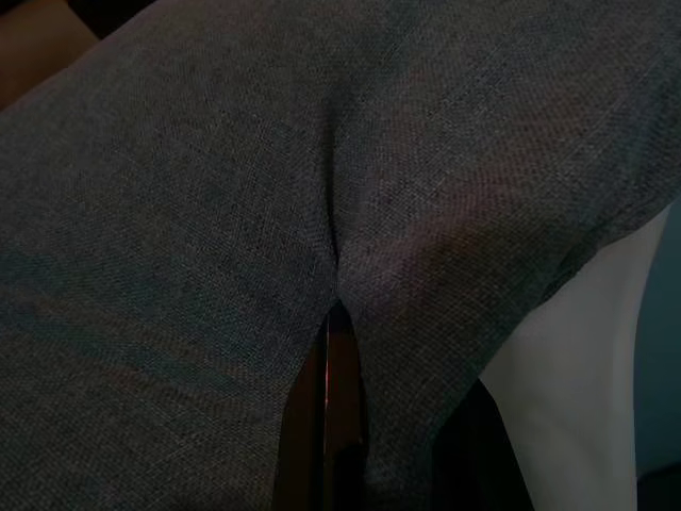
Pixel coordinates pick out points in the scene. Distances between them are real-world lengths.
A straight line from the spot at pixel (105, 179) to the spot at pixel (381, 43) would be 3.2in long.
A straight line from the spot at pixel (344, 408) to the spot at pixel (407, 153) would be 2.2in long.
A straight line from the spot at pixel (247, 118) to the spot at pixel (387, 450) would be 3.4in long.
